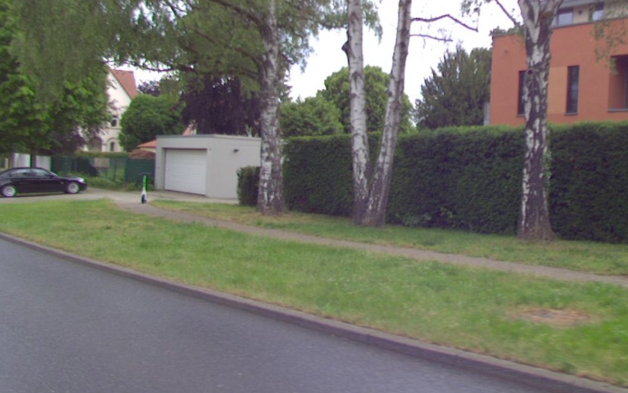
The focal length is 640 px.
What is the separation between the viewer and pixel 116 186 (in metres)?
39.3

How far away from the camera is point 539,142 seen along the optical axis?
12149mm

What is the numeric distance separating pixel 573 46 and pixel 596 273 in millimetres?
21700

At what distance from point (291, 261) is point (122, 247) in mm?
4025

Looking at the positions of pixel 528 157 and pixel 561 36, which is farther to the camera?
pixel 561 36

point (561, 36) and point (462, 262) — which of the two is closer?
point (462, 262)

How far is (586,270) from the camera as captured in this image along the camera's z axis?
361 inches

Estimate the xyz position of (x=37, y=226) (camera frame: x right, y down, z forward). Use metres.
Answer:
(-6.67, 0.68, 17.08)

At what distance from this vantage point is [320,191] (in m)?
21.6

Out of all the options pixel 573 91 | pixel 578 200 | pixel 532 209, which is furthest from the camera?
pixel 573 91

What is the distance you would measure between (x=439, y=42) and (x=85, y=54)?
13066mm

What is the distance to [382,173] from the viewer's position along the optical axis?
1913 cm

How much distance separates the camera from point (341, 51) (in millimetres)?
15783

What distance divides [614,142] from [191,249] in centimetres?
880

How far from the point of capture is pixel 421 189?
17862 millimetres

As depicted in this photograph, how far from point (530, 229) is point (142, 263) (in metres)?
8.82

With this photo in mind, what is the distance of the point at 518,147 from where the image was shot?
14.9 meters

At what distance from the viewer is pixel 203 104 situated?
63.0 m

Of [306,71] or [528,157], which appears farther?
[306,71]

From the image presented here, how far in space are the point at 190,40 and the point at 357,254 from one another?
11.2 metres

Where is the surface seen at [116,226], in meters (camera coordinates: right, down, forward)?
(-4.62, 0.67, 16.37)

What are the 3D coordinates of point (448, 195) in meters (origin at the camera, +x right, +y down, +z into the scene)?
(3.62, -0.03, 16.91)

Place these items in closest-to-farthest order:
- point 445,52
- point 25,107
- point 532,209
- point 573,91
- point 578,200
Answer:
point 532,209 < point 578,200 < point 445,52 < point 573,91 < point 25,107
